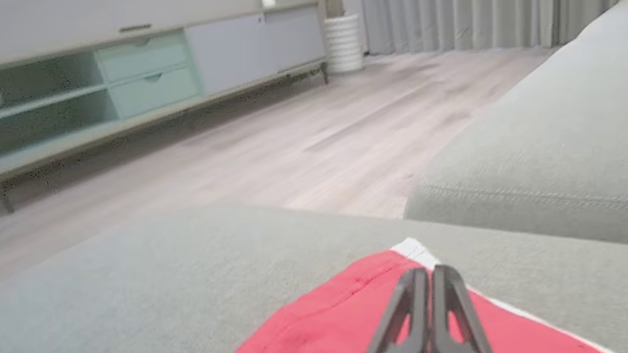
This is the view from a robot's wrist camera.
Q1. Can you tell how far the low cabinet at [120, 88] is from the camera?
A) 1.61 metres B) 2.29 metres
A1. B)

Q2. Can you tell how far point [472, 24] is from the camera?
A) 6.86 metres B) 3.65 metres
A2. B)

Q3. Can you tell how far the wood floor at [286, 147] is from the camera?
A) 0.43 metres B) 0.95 metres C) 0.20 metres D) 2.08 metres
A3. D)

Q4. Can you tell how far point [616, 218] is from the camera?
A) 1.09 metres B) 0.27 metres C) 0.43 metres D) 0.68 metres
A4. C)

Q5. Can you tell how far point [520, 241] is from the camera?
A) 0.35 metres B) 0.18 metres
A5. A)

Q6. Can you tell how far point [325, 240] is from the camera?
A) 0.73 metres B) 0.41 metres
A6. B)

